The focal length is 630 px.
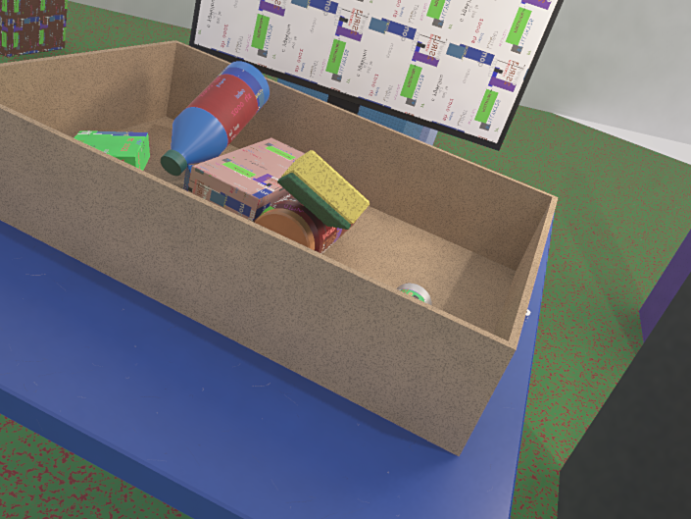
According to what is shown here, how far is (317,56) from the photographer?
1.013 meters

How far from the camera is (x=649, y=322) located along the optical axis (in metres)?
2.128

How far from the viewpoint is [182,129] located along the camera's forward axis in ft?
2.514

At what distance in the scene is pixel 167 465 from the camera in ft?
1.474

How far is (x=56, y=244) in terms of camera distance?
0.625m

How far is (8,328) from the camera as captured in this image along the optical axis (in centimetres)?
51.9

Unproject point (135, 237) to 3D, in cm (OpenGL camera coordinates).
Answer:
(-19.4, 2.0, -58.2)

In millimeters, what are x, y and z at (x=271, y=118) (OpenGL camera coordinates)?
(-110, 208, -925)

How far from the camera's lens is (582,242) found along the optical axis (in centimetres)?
272.0

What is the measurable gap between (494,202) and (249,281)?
1.385 ft

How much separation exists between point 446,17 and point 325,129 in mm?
265

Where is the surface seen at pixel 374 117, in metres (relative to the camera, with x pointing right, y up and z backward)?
(0.088, 0.424, -1.873)

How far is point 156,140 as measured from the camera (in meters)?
0.904

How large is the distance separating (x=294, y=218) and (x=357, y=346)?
181 mm

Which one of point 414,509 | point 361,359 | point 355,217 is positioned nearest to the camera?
point 414,509

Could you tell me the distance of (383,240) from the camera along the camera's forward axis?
838 mm

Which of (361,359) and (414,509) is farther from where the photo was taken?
(361,359)

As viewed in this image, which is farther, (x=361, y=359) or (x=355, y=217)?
(x=355, y=217)

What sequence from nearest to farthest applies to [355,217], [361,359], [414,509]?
1. [414,509]
2. [361,359]
3. [355,217]

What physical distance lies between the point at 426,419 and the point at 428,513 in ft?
0.267

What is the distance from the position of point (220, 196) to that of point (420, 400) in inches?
13.34

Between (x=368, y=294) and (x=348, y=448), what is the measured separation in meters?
0.126
